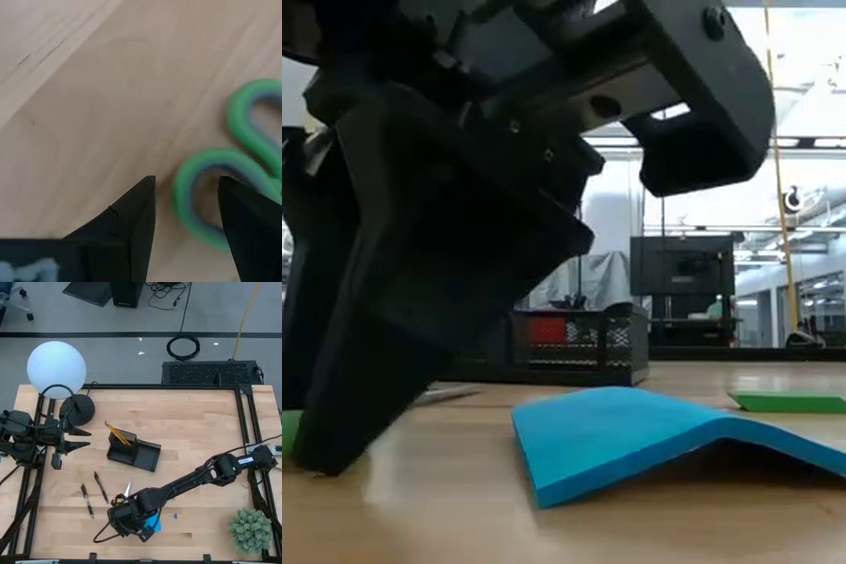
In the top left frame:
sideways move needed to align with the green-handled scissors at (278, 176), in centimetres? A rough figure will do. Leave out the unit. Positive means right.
+4

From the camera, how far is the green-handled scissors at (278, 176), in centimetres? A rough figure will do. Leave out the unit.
11

